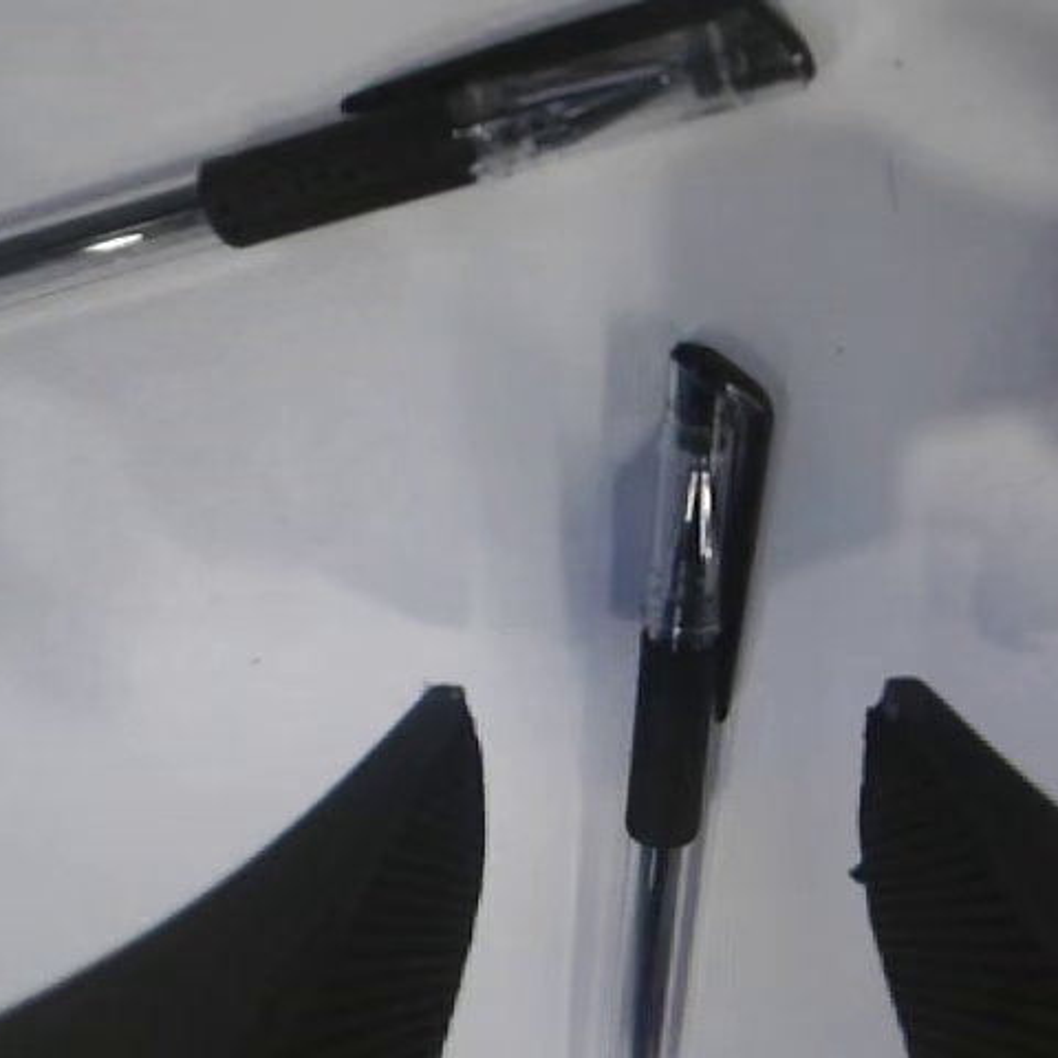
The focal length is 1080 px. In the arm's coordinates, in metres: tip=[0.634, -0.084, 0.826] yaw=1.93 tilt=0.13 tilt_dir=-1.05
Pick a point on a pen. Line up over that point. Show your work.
Pen: at (693, 598)
Going straight down, the gripper lands at: (679, 623)
Error right in the image ≈ 0.002 m
Error up in the image ≈ 0.003 m
Image right, in the arm's axes = (cos(yaw), sin(yaw)) = (cos(1.93), sin(1.93)) = (-0.352, 0.936)
Image up, in the arm's axes = (-sin(yaw), cos(yaw)) = (-0.936, -0.352)
Move = error right · image right + error up · image up = 0.002 · (-0.352, 0.936) + 0.003 · (-0.936, -0.352) = (-0.004, 0.001) m
New position = tip + move = (0.634, -0.084) + (-0.004, 0.001) = (0.630, -0.083) m
Length of the move = √((-0.004)² + 0.001²) = 0.004 m
Already lined up (within 0.02 m)? 0.004 < 0.02, so yes
